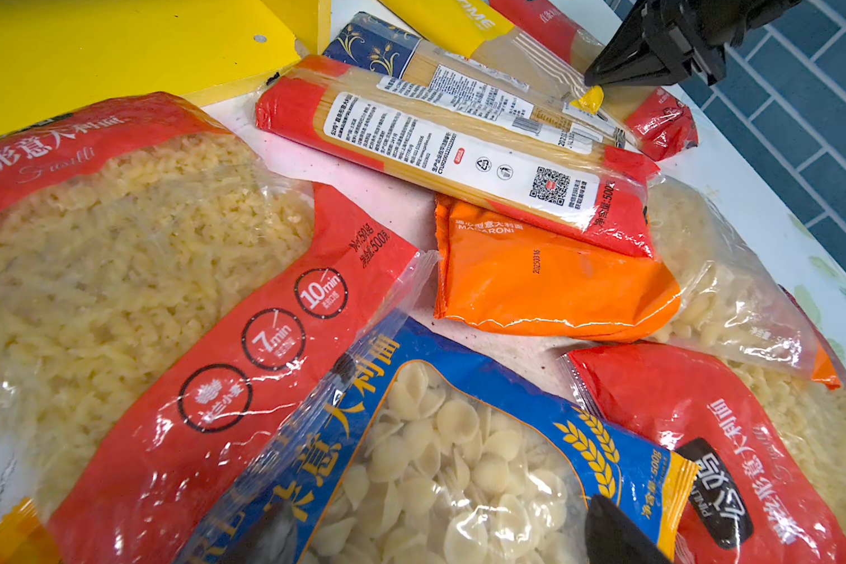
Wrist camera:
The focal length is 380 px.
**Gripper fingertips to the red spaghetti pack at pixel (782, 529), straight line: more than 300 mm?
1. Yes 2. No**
2.

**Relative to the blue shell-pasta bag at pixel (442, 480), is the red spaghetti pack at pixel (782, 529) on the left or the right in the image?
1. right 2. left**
1.

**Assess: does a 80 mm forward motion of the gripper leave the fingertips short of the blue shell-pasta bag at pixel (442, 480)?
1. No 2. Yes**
1.

